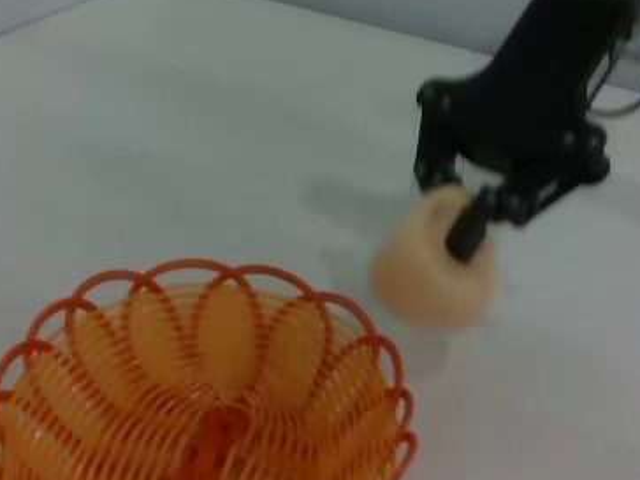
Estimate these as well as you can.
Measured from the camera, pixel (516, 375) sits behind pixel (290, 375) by 69 mm.
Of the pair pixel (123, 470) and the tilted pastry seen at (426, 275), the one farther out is the tilted pastry seen at (426, 275).
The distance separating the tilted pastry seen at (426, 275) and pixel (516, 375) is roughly 72 mm.
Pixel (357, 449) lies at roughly 405 mm from the camera.
